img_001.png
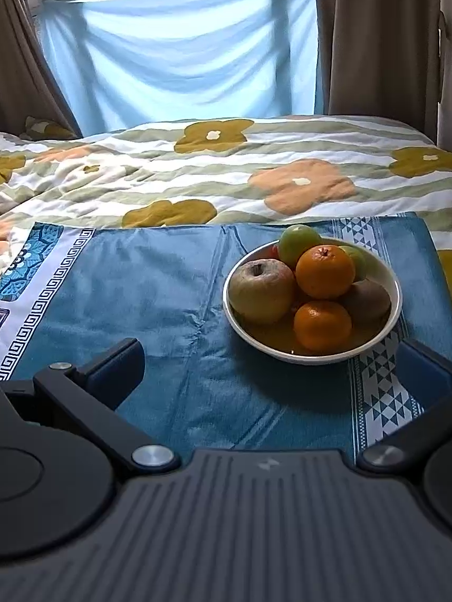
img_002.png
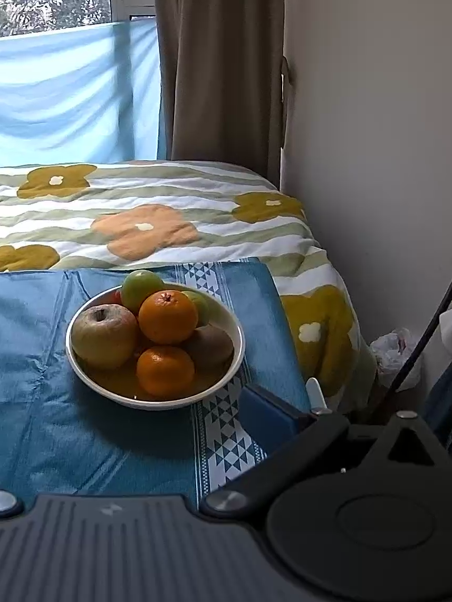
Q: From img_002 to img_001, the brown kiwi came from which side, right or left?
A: left
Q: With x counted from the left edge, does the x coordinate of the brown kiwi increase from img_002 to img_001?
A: yes
